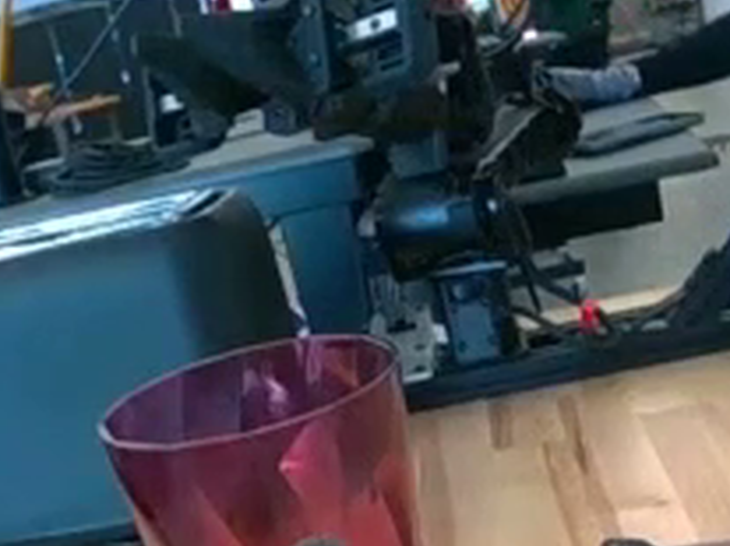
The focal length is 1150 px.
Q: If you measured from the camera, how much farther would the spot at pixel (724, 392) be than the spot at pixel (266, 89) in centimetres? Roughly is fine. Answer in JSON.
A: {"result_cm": 10}
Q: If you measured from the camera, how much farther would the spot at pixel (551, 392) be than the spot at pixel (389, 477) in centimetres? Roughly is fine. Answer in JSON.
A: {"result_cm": 42}
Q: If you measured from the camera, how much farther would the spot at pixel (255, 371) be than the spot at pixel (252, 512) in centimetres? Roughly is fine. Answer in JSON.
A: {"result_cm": 8}
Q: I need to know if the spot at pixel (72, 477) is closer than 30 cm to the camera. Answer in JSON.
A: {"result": false}
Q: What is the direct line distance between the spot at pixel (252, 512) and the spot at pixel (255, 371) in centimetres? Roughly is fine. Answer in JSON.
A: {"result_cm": 8}
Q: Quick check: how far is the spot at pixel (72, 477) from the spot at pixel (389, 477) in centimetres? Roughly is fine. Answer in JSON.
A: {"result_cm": 36}
